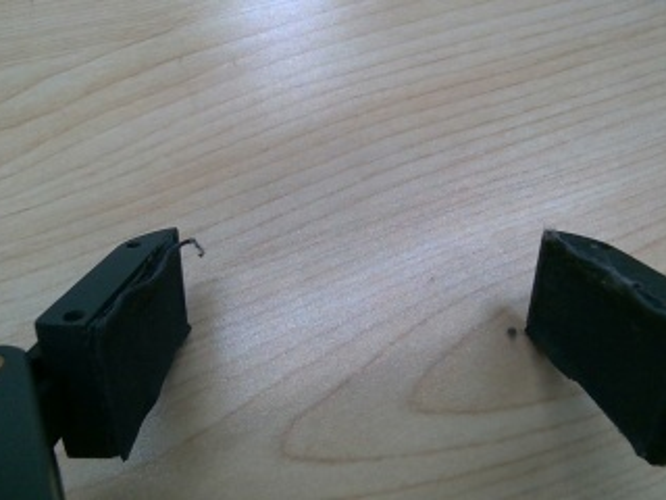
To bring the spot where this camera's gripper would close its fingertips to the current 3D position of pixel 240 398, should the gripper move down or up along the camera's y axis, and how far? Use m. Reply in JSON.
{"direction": "down", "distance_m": 0.025}

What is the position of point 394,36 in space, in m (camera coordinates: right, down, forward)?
(0.020, -0.069, 0.147)

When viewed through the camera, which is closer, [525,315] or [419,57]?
[525,315]

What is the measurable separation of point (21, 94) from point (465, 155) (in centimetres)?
13.2

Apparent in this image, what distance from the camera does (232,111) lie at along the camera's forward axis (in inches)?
5.14

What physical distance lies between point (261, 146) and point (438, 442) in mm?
86

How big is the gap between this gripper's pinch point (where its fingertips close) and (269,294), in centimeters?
2.2

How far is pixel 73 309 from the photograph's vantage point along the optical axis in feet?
0.21

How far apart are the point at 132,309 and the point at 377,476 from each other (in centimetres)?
5.8

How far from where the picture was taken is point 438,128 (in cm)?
13.1

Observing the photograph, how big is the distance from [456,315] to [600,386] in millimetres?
35

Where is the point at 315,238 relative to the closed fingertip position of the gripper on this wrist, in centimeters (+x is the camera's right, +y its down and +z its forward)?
(-0.9, -0.9, 0.0)

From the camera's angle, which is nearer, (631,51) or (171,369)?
(171,369)

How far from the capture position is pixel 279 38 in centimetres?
14.5

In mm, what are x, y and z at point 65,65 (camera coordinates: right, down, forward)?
(-84, -58, 137)

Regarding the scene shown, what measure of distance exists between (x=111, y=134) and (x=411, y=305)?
95 mm

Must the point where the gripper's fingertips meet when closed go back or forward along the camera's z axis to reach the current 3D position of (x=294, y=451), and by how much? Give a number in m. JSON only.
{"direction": "back", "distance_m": 0.022}

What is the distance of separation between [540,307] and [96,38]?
15.2 cm

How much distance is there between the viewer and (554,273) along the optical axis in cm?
8.4

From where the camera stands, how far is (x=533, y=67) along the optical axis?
143mm

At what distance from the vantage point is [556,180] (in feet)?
0.41

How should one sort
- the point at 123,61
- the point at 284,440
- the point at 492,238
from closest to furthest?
the point at 284,440 < the point at 492,238 < the point at 123,61

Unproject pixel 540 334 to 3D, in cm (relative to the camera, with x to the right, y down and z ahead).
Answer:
(4.5, 1.8, 9.9)

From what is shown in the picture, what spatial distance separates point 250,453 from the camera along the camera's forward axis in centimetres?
9.0

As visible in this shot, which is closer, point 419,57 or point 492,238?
point 492,238

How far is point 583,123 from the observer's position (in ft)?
0.44

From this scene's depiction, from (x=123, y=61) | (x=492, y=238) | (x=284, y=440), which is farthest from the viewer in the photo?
(x=123, y=61)
